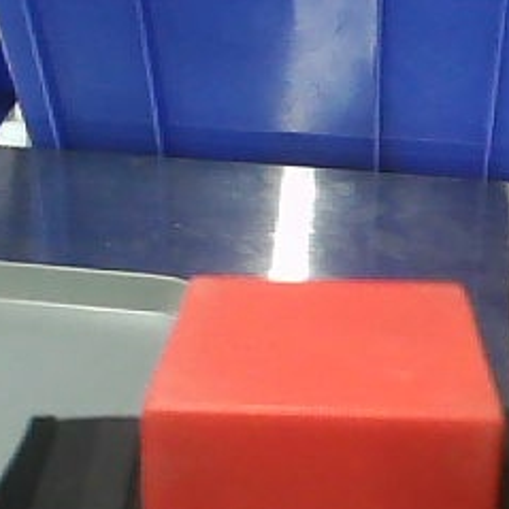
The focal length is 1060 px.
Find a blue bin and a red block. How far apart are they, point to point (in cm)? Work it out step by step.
Blue bin: at (365, 15), depth ≈ 56.0 cm
Red block: at (326, 424), depth ≈ 9.4 cm
Gap in the image plane ≈ 12.1 cm
Depth gap = 56.0 − 9.4 = 46.6 cm
Total distance = √(gap in the image plane² + depth gap²) = √(12.1² + 46.6²) = 48.1 cm
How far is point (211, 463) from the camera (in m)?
0.096
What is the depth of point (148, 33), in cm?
58.7
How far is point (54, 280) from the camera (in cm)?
49.9
